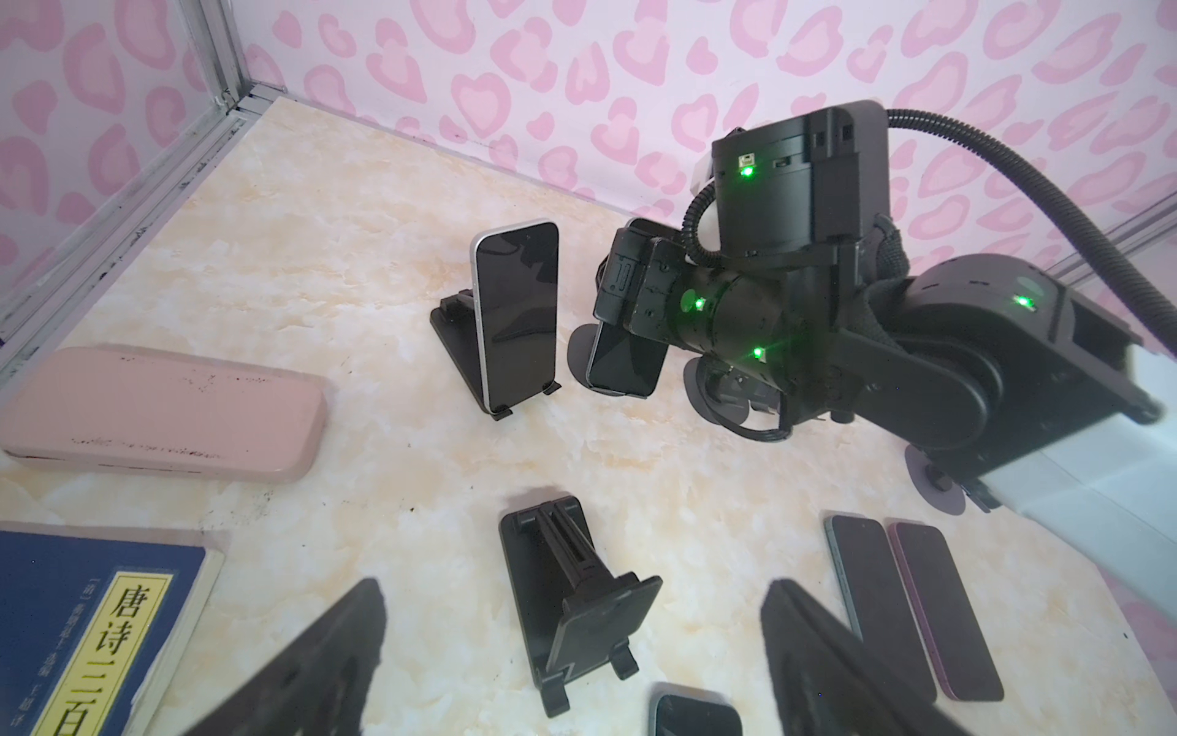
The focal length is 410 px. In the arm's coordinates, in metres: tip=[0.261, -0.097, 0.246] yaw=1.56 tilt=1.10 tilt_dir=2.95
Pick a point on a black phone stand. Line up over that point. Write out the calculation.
Black phone stand: pixel (582, 609)
Where the gripper would land: (454, 650)
Gap right in the image ≈ 0.056 m
Gap up in the image ≈ 0.015 m
Image right, in the arm's axes = (cos(yaw), sin(yaw)) = (cos(1.56), sin(1.56)) = (0.011, 1.000)
Image up, in the arm's axes = (-sin(yaw), cos(yaw)) = (-1.000, 0.011)
Move = gap right * image right + gap up * image up = 0.056 * (0.011, 1.000) + 0.015 * (-1.000, 0.011) = (-0.014, 0.056) m
Goal = tip + move = (0.261, -0.097) + (-0.014, 0.056) = (0.247, -0.041) m
Length of the move = sqrt((-0.014)^2 + 0.056^2) = 0.058 m
Lined up to begin with (within 0.02 m)? 0.058 >= 0.02, so no
